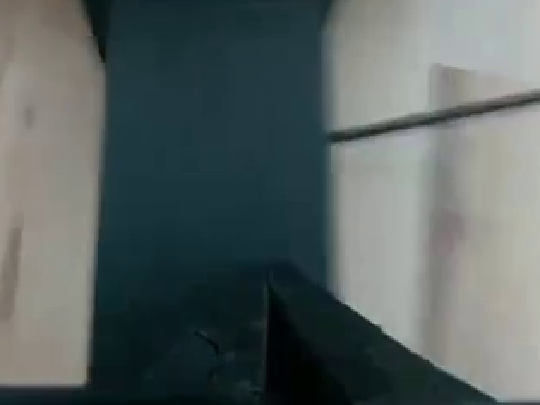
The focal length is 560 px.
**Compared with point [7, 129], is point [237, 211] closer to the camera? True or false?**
true

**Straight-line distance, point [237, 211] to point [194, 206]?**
roughly 0.9 centimetres

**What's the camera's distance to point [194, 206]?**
roughly 11.3 centimetres

